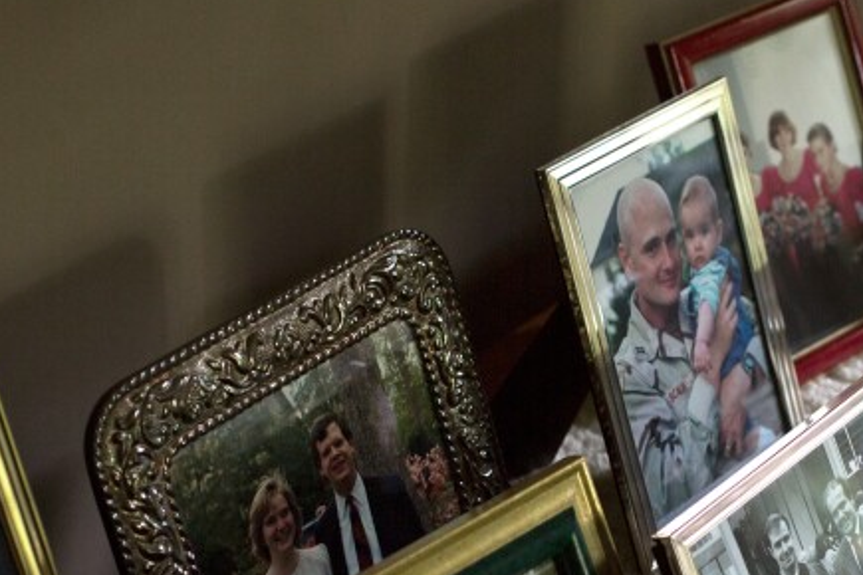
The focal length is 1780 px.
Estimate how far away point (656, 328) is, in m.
0.91
